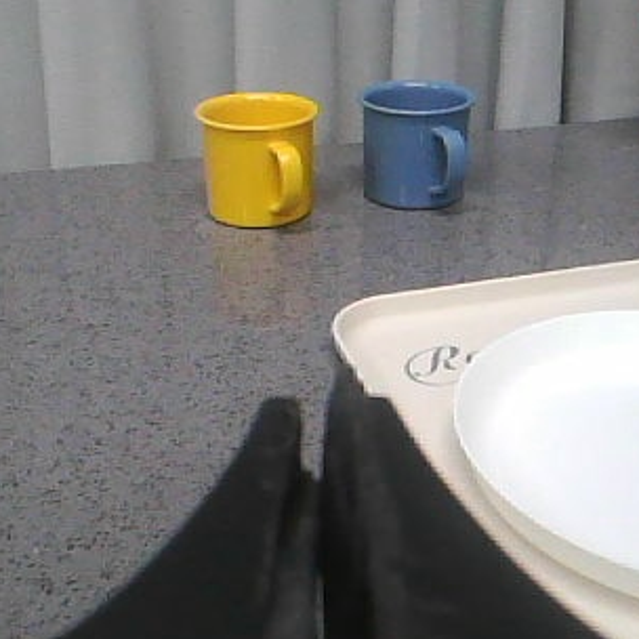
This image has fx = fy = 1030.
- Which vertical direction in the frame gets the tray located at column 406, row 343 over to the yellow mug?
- up
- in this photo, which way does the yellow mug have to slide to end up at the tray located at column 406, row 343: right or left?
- right
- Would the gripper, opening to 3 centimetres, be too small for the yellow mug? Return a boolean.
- true
